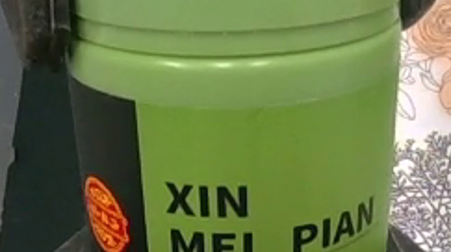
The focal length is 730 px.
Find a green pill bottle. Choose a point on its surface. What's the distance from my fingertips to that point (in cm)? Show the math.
Where the fingertips would meet: pixel (246, 239), depth ≈ 14.9 cm
Green pill bottle: pixel (238, 45), depth ≈ 8.7 cm
Forward = object depth - fingertip depth = 8.7 - 14.9 = -6.2 cm
Right of the fingertips ≈ 0.0 cm
Down from the fingertips ≈ -3.1 cm
Distance = sqrt(forward^2 + right^2 + down^2) = sqrt((-6.2)^2 + 0.0^2 + (-3.1)^2) = 6.9 cm
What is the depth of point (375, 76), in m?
0.098
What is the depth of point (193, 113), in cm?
9.0
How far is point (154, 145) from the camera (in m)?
0.094
